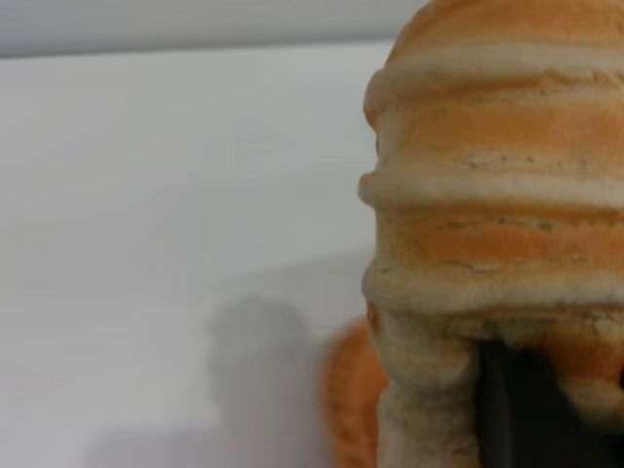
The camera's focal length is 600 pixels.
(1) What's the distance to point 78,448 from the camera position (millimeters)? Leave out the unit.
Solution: 340
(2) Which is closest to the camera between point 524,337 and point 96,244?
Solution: point 524,337
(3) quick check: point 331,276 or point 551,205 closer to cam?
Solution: point 551,205
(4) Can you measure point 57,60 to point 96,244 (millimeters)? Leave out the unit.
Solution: 148
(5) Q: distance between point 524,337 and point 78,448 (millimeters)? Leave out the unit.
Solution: 315
